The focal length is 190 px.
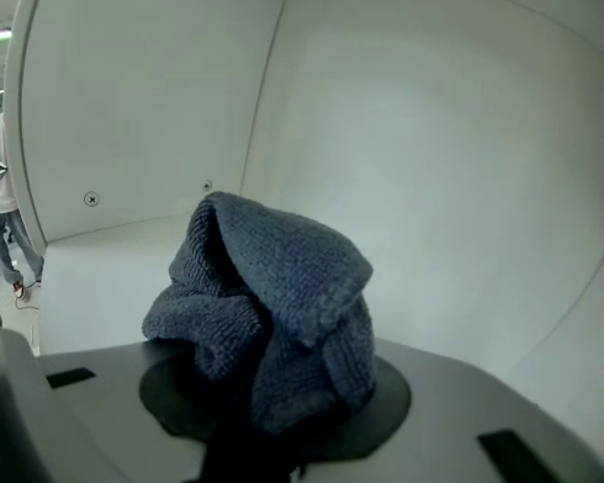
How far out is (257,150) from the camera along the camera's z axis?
0.721ft

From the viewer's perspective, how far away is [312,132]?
0.172 meters

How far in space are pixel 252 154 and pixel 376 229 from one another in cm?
18.0

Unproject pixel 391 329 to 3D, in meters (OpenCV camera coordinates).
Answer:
(0.096, 0.094, 0.183)

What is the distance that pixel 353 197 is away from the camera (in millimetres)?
170

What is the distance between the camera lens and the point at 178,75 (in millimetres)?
114

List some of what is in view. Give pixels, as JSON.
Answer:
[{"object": "bunched dark blue knitted cloth", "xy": [271, 303]}]

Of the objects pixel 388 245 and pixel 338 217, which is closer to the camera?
pixel 388 245

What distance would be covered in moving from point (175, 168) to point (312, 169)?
5.81 inches

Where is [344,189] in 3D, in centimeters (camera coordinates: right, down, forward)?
(4.1, -4.9, 17.2)

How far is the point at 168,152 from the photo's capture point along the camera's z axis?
5.89 inches

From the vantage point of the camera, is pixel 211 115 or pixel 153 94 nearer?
pixel 153 94

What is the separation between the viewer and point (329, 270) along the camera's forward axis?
55mm

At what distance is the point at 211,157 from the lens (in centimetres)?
19.3

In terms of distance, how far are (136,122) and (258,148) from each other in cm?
14.1

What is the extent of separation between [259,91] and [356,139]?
0.144 meters

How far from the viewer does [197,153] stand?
17.7cm

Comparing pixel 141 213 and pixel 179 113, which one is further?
pixel 141 213
